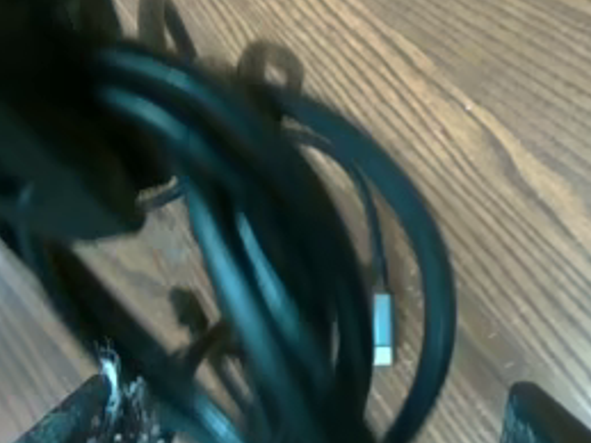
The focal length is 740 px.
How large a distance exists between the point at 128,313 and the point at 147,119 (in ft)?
0.883

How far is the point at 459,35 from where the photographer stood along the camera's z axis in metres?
0.350

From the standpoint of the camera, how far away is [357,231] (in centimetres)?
32.5

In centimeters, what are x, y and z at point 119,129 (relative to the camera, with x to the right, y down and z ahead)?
(-2.3, -1.2, 9.7)

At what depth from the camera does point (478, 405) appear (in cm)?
28.1

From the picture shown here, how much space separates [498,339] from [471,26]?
0.153 metres

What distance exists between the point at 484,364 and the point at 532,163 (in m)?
0.087

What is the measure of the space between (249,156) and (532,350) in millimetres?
222

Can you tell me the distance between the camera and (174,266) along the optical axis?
0.353 m

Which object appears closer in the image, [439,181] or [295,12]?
[439,181]

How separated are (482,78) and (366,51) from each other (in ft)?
0.205

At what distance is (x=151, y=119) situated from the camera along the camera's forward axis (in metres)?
0.091

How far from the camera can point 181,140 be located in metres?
0.090

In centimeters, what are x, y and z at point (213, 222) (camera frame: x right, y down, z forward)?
(-1.0, 0.0, 9.4)

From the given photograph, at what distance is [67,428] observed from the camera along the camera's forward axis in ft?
0.261

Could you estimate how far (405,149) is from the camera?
0.335m

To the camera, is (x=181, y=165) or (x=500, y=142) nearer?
(x=181, y=165)

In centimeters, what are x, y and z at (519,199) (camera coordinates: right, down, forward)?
(9.4, -0.9, 30.7)

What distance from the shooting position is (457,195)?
1.039 ft

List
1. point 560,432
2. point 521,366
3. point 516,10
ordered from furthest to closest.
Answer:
point 516,10 > point 521,366 > point 560,432

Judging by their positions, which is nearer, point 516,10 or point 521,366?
point 521,366

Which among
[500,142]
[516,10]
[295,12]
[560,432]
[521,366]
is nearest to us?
[560,432]

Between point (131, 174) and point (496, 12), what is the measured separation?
0.947 feet
